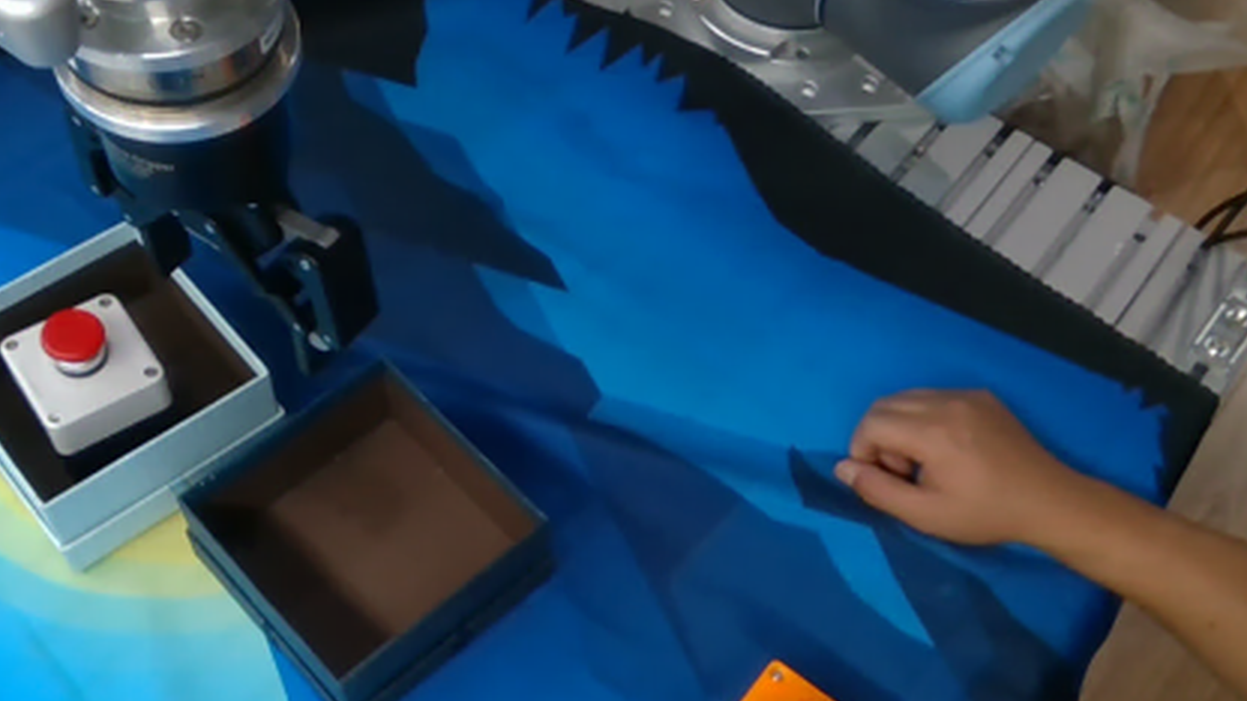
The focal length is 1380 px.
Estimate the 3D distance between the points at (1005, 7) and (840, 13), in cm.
11.8
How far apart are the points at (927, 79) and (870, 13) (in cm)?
5.7
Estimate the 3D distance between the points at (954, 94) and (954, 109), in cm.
1.2
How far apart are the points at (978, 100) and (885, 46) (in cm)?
7.1
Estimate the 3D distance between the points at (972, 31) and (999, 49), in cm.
2.0
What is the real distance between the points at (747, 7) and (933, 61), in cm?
16.3
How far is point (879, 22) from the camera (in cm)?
89.1
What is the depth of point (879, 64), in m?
0.917
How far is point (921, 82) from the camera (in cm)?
89.2
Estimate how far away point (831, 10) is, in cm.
91.9
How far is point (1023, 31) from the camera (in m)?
0.838
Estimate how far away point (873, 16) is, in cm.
89.3
